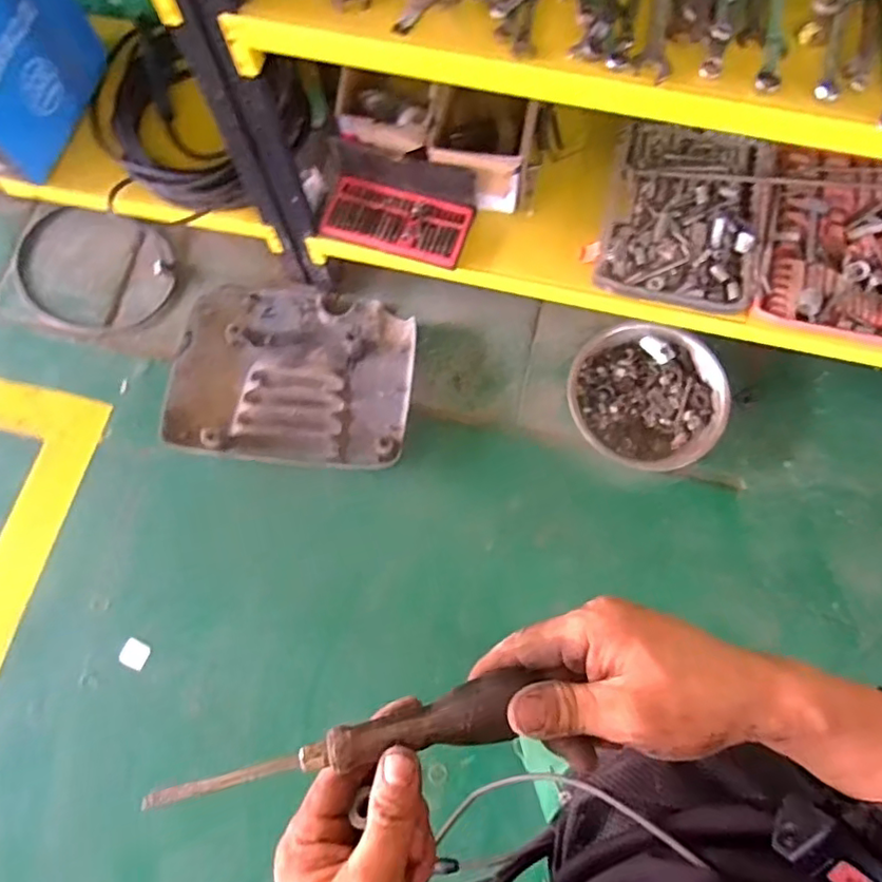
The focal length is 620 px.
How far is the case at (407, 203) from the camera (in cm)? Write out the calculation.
Opposite edges: (328, 186), (472, 223)
Real size ≈ 31.6 cm
Apparent size = √((472 − 328)² + (223 − 186)²) = 149 px
Depth = focal length × real size / apparent size = 620 × 31.6 / 149 = 131.5 cm
